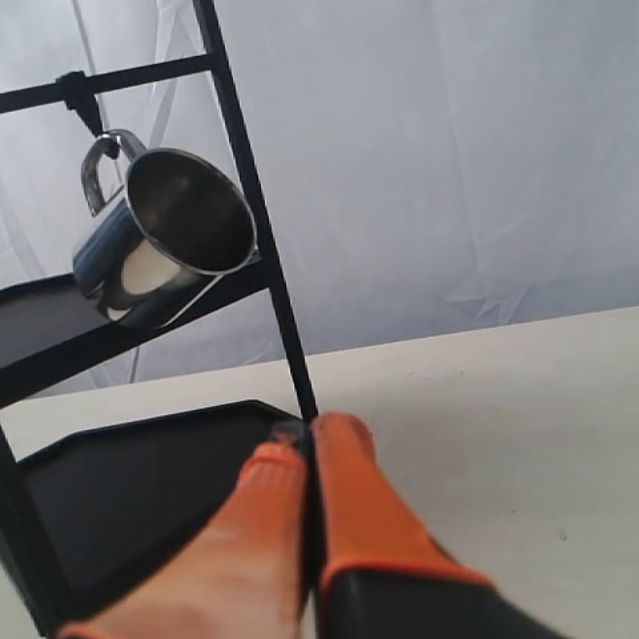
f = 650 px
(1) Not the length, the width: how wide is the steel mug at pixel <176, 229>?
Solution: about 0.090 meters
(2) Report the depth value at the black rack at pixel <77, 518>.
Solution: about 0.528 meters
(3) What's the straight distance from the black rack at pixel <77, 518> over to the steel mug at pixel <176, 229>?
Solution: about 0.297 meters
